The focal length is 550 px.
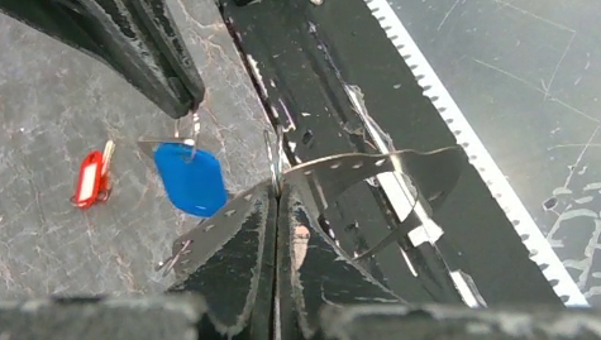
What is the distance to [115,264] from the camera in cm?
39.6

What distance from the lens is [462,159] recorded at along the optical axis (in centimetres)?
39.4

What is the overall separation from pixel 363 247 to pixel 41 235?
241 millimetres

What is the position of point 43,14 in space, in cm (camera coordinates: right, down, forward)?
(-7.4, -4.5, 15.1)

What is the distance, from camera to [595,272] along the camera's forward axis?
35.7cm

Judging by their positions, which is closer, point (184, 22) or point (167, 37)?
point (167, 37)

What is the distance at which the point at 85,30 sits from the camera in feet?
0.494

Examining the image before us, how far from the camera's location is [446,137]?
40.3 centimetres

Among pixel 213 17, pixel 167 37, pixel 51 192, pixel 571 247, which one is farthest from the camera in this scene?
pixel 213 17

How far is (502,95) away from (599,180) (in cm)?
8.8

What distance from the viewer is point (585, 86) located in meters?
0.407

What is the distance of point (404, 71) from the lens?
0.428m

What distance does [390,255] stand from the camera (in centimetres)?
37.7

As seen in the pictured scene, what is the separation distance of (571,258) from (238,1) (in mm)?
328

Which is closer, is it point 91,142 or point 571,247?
point 571,247

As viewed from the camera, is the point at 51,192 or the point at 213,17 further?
the point at 213,17

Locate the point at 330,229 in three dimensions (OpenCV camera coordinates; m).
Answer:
(0.021, 0.041, 0.390)

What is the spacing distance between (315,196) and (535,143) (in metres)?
0.162

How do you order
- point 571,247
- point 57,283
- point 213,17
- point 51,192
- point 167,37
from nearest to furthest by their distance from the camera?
point 167,37
point 571,247
point 57,283
point 51,192
point 213,17

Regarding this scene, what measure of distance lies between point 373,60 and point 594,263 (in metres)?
0.211

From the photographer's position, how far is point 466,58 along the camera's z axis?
0.428 metres

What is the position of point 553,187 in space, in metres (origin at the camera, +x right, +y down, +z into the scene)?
(0.173, 0.012, 0.380)

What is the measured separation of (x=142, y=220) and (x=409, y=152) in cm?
20.3
